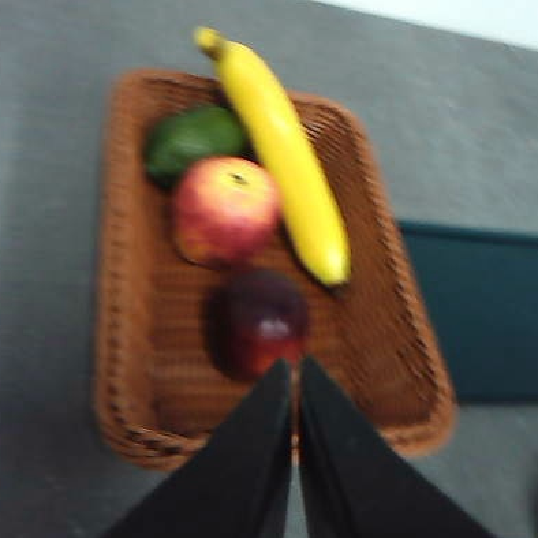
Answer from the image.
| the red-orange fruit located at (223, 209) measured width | 6.8 cm |
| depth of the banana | 43.8 cm |
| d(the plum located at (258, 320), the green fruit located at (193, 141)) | 14.7 cm |
